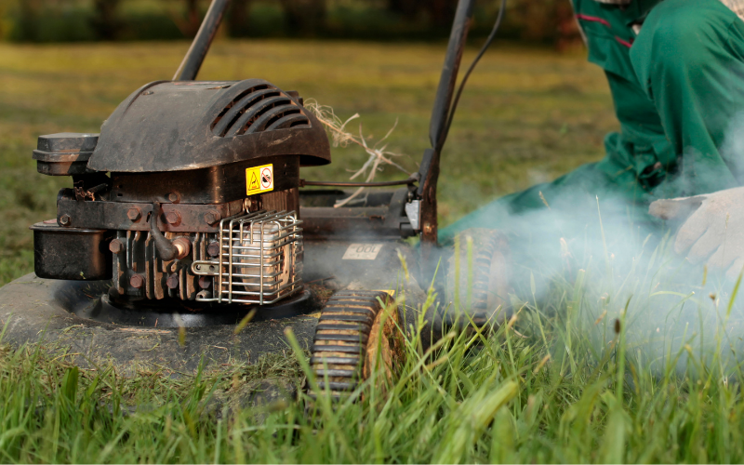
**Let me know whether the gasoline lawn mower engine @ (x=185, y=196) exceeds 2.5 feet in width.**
No

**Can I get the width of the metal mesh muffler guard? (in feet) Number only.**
0.4

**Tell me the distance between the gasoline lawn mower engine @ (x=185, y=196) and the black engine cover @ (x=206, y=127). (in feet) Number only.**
0.3

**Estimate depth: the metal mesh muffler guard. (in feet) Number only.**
4.1

